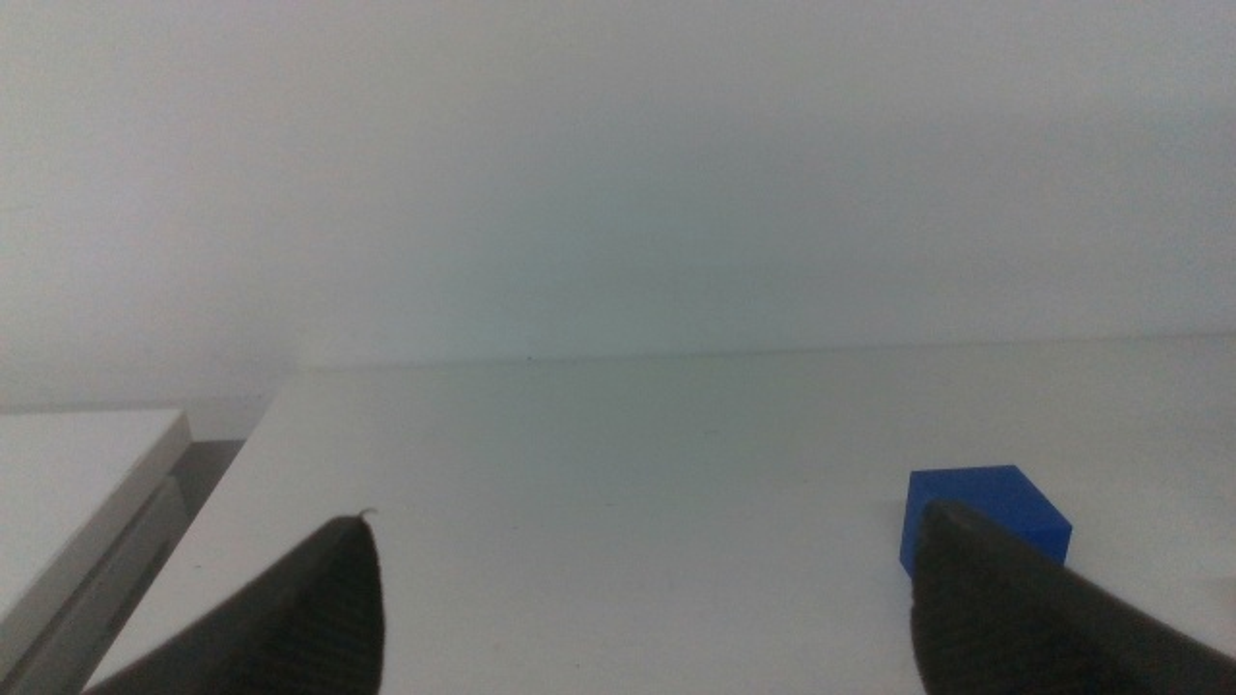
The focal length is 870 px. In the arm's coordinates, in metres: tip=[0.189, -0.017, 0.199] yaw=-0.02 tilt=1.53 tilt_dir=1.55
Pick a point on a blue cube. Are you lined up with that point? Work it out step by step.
Blue cube: pixel (987, 489)
Going straight down, the gripper lands: below the image
Offset right in the image: about 0.161 m
Offset up in the image: about 0.234 m
Image right, in the arm's axes = (cos(yaw), sin(yaw)) = (cos(-0.02), sin(-0.02)) = (1.000, -0.020)
Image up, in the arm's axes = (-sin(yaw), cos(yaw)) = (0.020, 1.000)
Move = offset right * image right + offset up * image up = 0.161 * (1.000, -0.020) + 0.234 * (0.020, 1.000) = (0.166, 0.231) m
New position = tip + move = (0.189, -0.017) + (0.166, 0.231) = (0.355, 0.214) m
Distance to move = sqrt(0.166^2 + 0.231^2) = 0.284 m
Lined up (within 0.02 m)? 0.284 >= 0.02, so no
